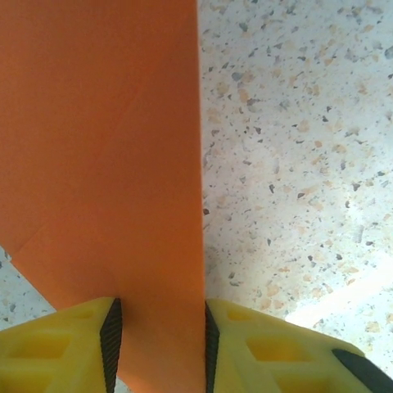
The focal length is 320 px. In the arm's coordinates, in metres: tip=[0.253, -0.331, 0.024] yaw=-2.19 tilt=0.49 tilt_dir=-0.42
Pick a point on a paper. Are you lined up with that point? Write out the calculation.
Paper: at (74, 139)
Spot straight below the gripper: (161, 308)
Offset right in the picture ≈ -0.027 m
Offset up in the picture ≈ 0.052 m
Picture right, in the arm's axes = (cos(yaw), sin(yaw)) = (cos(-2.19), sin(-2.19)) = (-0.580, -0.814)
Picture up, in the arm's axes = (-sin(yaw), cos(yaw)) = (0.814, -0.580)
Move = offset right × picture right + offset up × picture up = -0.027 × (-0.580, -0.814) + 0.052 × (0.814, -0.580) = (0.058, -0.008) m
Target = tip + move = (0.253, -0.331) + (0.058, -0.008) = (0.311, -0.339) m
Distance to move = √(0.058² + (-0.008)²) = 0.059 m
Lined up (within 0.02 m)? 0.059 ≥ 0.02, so no
